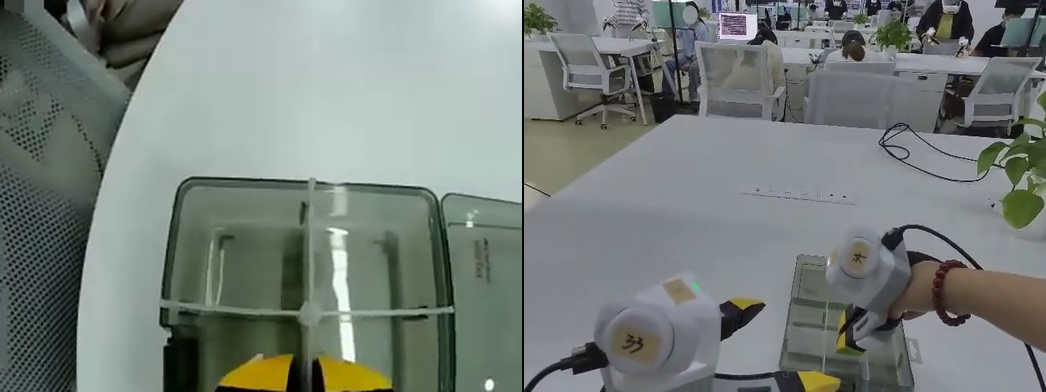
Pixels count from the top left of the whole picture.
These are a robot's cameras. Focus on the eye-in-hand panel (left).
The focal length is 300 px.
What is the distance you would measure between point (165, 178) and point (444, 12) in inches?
14.64

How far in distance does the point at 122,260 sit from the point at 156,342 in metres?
0.053

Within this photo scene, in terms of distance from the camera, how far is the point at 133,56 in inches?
32.85

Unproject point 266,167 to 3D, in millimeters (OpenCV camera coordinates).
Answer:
(3, -18, 184)

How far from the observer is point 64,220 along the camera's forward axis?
18.4 cm

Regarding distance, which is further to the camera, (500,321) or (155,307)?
(155,307)

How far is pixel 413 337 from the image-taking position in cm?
12.2

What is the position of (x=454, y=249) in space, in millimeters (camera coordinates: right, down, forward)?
(93, 25, 122)

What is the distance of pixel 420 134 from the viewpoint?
0.189 meters

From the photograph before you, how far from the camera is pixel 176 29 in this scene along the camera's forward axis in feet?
0.863

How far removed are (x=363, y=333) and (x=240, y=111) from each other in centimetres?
16.1

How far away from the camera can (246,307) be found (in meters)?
0.148

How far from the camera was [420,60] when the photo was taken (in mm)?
226

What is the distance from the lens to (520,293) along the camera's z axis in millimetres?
111

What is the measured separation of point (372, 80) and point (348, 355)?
197 millimetres

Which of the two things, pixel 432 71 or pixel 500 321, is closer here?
pixel 500 321
